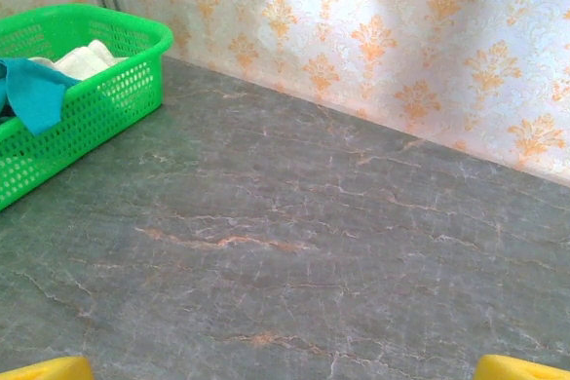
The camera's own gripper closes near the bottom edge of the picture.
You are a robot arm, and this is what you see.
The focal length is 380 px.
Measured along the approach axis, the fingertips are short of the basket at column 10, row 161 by 31.4 centimetres.
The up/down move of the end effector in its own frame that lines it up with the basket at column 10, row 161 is 3.4 centimetres down.
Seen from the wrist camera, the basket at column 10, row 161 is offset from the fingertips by 28.1 centimetres to the left.
